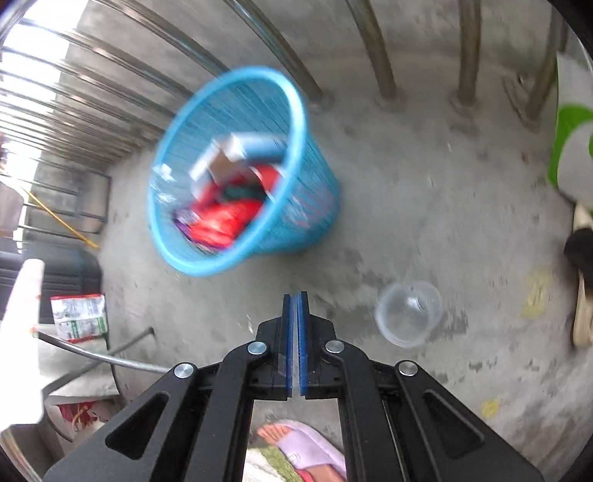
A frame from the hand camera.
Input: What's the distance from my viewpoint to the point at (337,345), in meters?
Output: 0.076
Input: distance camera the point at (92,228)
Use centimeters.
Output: 100.6
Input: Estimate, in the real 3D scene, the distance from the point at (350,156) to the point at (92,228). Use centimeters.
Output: 143.4
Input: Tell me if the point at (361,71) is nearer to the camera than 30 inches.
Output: yes
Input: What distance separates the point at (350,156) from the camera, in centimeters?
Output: 41.7
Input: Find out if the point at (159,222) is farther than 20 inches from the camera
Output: no
